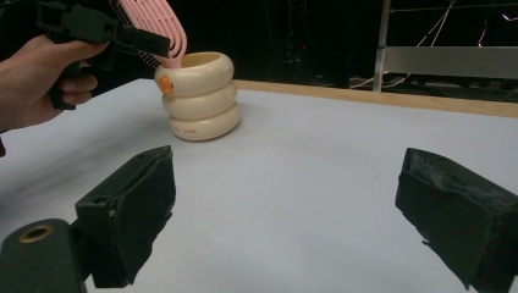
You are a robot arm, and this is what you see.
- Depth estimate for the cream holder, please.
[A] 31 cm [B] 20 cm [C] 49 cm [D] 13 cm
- A
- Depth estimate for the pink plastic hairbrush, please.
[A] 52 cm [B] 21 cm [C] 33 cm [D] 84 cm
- C
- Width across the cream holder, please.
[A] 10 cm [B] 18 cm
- A
